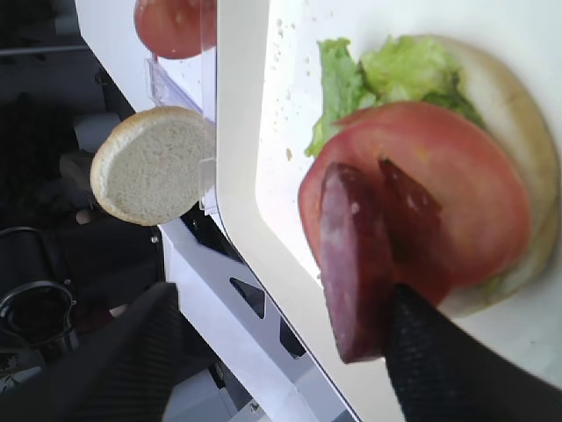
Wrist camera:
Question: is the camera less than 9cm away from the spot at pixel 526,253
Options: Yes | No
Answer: No

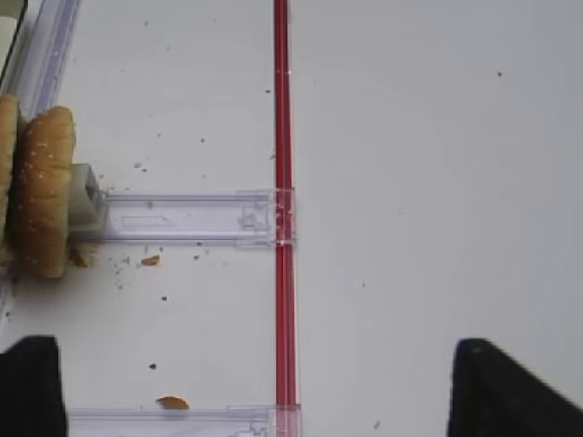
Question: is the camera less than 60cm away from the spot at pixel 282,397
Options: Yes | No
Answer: Yes

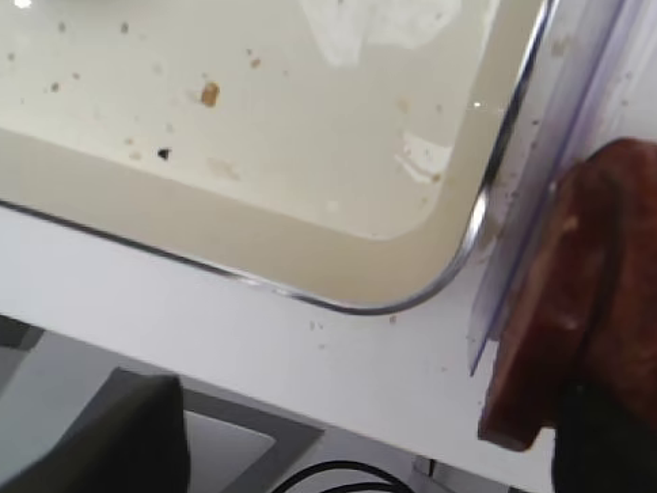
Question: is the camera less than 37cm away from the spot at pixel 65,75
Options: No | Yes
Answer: Yes

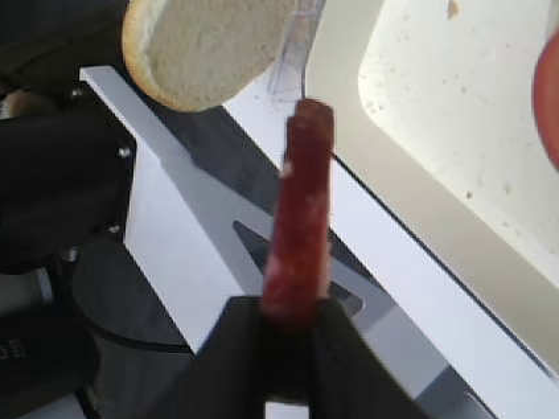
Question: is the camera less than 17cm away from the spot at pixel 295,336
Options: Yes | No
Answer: Yes

